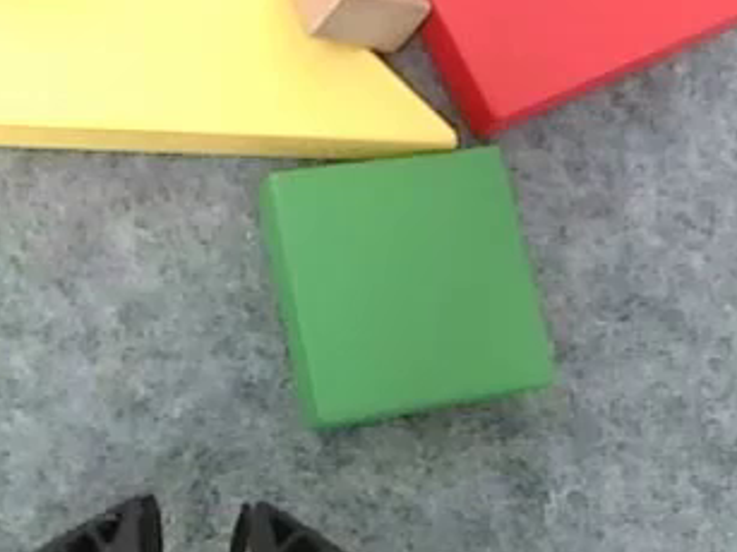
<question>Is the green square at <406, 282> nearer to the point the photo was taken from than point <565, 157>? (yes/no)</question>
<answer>yes</answer>
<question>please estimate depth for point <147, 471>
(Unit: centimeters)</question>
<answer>14.9 centimeters</answer>
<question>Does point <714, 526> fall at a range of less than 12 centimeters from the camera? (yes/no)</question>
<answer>no</answer>
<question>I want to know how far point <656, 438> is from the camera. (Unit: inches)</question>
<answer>6.9 inches</answer>
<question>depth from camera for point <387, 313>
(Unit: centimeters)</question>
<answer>15.8 centimeters</answer>
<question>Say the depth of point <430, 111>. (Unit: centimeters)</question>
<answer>16.7 centimeters</answer>
